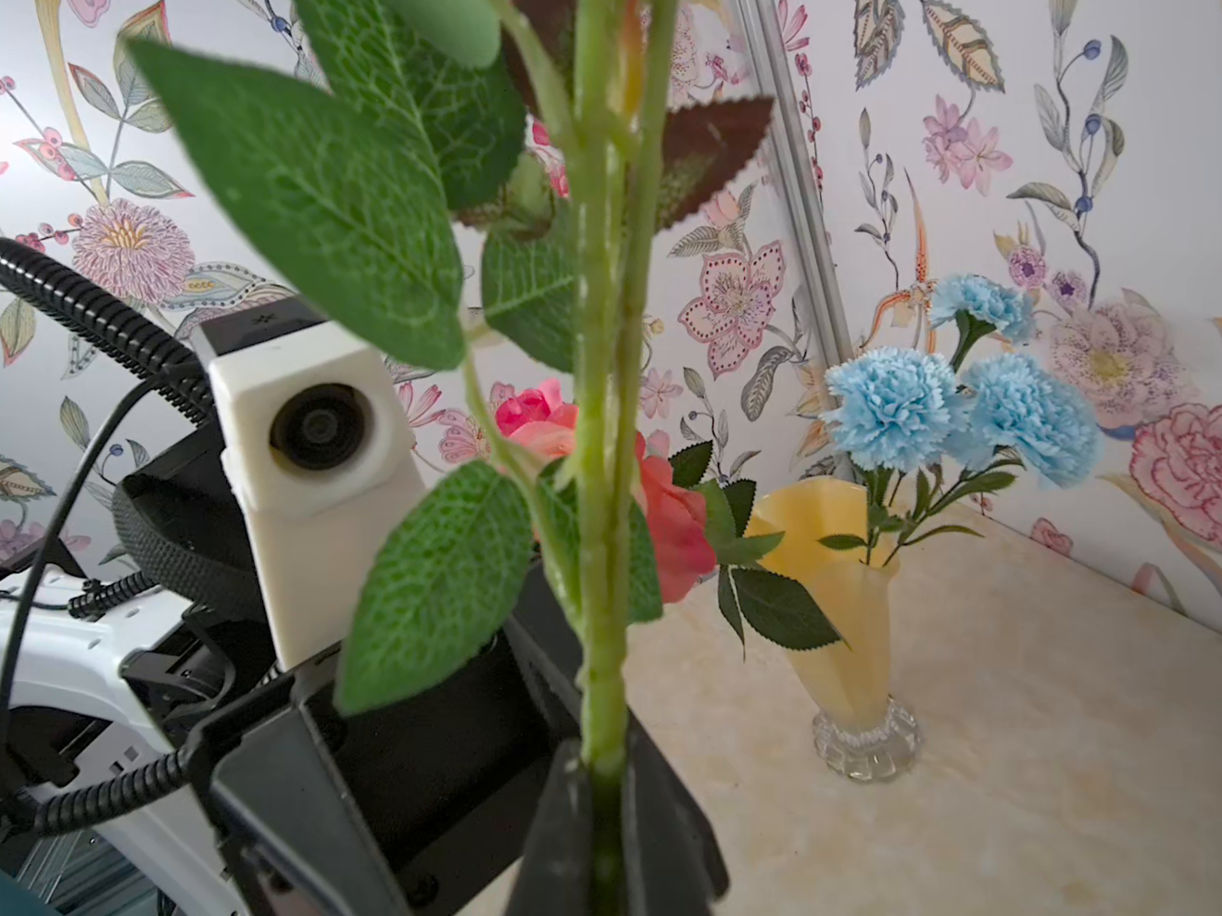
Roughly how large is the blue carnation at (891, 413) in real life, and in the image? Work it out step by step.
Physical size ≈ 6.4 cm
Opposite edges: (888, 467), (896, 348)
Apparent size = √((896 − 888)² + (467 − 348)²) = 119 px
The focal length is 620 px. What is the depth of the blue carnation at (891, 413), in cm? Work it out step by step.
Distance from the camera = focal length × physical size / apparent size = 620 × 6.4 / 119 = 33.3 cm
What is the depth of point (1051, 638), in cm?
59.3
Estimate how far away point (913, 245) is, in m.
0.671
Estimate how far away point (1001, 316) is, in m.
0.416
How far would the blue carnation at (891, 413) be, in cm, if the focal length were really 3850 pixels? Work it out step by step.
Distance from the camera = focal length × physical size / apparent size = 3850 × 6.4 / 119 = 207.1 cm
